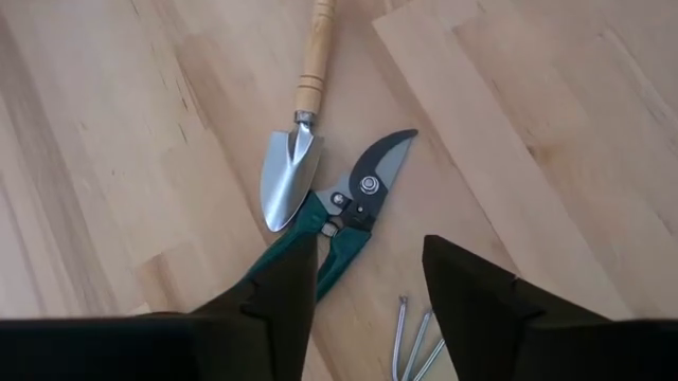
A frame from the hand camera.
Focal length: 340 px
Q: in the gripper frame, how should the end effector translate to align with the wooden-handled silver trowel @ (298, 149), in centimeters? left: 4.0, then up: 0.4
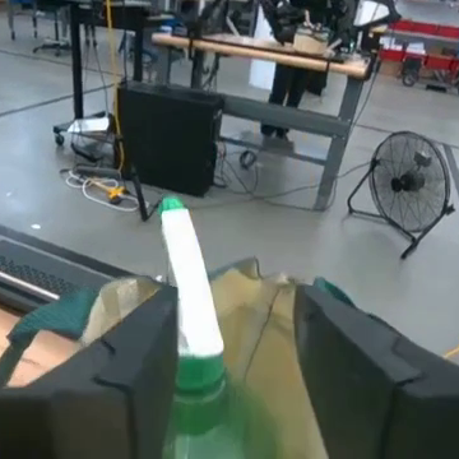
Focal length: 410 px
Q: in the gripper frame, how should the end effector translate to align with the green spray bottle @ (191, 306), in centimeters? left: 1.4, then down: 3.5
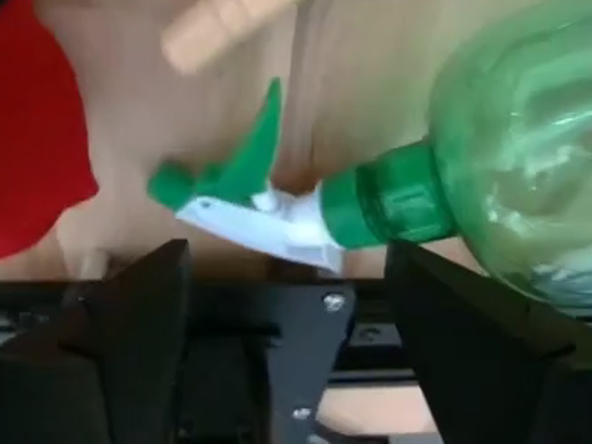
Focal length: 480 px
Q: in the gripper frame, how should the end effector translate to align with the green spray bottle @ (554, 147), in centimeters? right: 6.5, then up: 2.4
